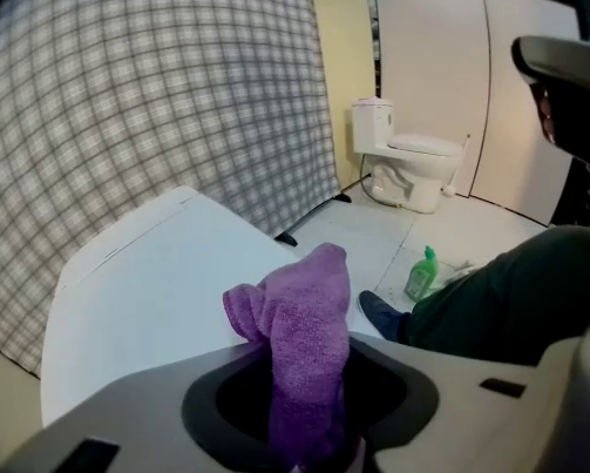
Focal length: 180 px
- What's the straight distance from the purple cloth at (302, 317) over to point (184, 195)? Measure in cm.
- About 42.3 cm
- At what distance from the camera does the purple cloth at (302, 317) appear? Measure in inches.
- About 3.3 in
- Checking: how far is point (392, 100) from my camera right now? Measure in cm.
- About 118.3 cm
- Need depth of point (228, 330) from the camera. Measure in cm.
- About 13.1 cm
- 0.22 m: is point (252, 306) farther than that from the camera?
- No
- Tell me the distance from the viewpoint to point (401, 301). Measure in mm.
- About 573 mm
